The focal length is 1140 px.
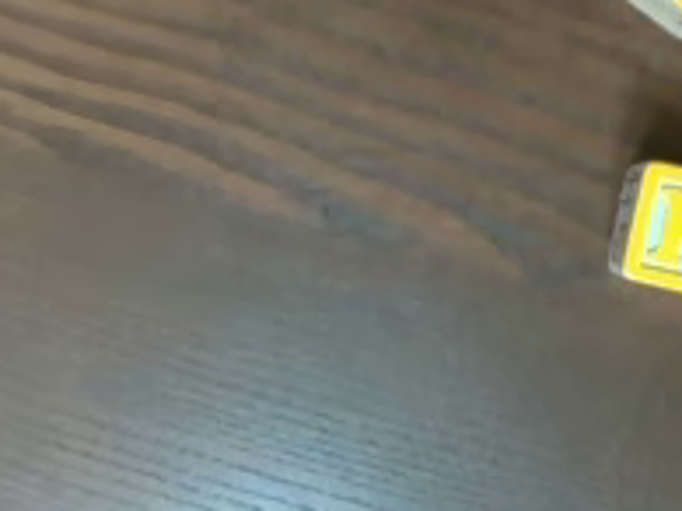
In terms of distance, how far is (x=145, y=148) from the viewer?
322mm

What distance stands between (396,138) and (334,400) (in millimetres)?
75

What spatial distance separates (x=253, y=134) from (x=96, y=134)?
1.72 inches

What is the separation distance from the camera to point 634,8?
307 mm

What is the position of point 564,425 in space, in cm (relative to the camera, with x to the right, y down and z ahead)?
(6.3, 4.7, 31.4)

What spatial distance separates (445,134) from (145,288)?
3.70 inches

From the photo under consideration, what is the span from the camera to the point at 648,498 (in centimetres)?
31.2

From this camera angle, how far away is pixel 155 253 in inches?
12.72

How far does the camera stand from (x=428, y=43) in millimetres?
313

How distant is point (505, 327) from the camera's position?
31.4cm

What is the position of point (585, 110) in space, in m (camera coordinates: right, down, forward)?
(0.068, -0.040, 0.310)

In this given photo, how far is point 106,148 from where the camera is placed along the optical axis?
0.323 meters

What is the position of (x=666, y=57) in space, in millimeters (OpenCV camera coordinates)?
(90, -54, 307)

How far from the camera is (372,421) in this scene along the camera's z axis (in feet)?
1.046

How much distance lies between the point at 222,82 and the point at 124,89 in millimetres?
27

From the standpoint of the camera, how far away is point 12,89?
12.80 inches
